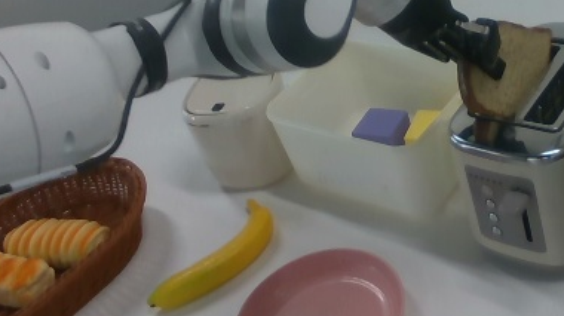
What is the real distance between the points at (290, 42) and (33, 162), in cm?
23.3
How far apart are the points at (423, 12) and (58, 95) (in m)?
0.388
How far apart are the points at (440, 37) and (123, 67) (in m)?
0.324
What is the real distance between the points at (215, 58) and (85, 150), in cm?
21.4
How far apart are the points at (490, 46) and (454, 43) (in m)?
0.040
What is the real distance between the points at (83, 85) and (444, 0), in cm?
39.7
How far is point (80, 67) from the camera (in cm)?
59.8
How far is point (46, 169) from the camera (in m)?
0.594
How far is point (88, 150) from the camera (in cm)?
60.9
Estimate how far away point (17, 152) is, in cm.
56.9
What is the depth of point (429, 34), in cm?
89.3
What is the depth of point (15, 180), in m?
0.580
